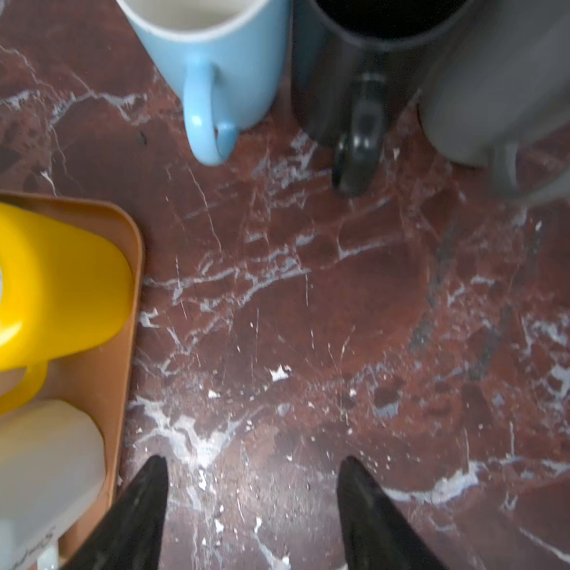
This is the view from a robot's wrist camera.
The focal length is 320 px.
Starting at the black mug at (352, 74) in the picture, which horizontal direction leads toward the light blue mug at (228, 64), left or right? left
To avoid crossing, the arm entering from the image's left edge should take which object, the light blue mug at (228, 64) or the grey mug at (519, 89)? the light blue mug
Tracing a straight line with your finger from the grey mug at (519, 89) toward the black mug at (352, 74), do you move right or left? left
